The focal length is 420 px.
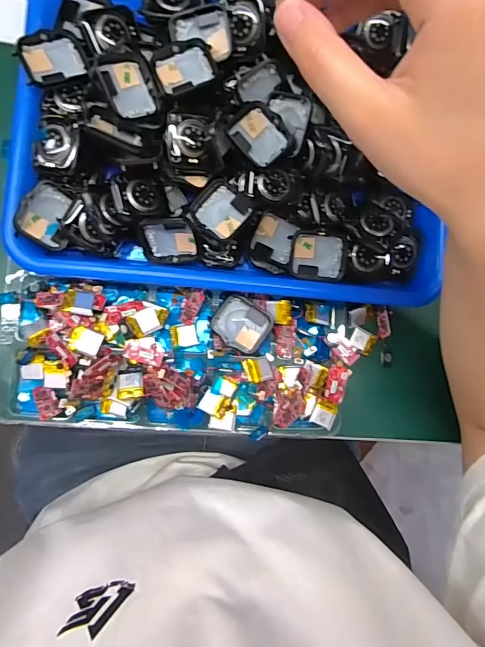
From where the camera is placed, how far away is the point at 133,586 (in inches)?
8.64

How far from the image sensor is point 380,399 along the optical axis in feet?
1.164

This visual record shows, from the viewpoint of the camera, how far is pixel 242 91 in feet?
0.978

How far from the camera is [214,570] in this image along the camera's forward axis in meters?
0.249

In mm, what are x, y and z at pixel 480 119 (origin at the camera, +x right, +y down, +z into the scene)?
(86, -73, 152)

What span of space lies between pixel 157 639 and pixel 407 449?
2.200 ft

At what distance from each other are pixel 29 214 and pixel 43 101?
0.081 m

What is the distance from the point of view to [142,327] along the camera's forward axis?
0.317 metres

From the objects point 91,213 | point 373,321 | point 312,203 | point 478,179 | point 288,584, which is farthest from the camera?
point 373,321

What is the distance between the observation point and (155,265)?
0.323 m

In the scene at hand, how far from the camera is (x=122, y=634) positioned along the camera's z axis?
0.198 metres

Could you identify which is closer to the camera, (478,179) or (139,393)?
(478,179)

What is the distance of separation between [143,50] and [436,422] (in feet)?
1.172

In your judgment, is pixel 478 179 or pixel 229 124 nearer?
pixel 478 179

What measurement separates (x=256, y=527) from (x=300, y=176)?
25.3 cm

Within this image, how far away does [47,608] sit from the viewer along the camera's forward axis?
0.215 metres

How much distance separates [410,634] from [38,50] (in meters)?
0.428

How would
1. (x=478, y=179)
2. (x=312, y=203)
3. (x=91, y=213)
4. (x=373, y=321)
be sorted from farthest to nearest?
1. (x=373, y=321)
2. (x=312, y=203)
3. (x=91, y=213)
4. (x=478, y=179)

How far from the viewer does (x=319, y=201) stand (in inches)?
12.52

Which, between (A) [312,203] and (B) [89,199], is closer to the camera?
(B) [89,199]

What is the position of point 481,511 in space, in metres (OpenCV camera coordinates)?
(0.150, 0.118, 0.265)

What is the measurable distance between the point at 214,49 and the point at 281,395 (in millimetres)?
260

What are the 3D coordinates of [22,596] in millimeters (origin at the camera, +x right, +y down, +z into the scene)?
(-116, 144, 223)
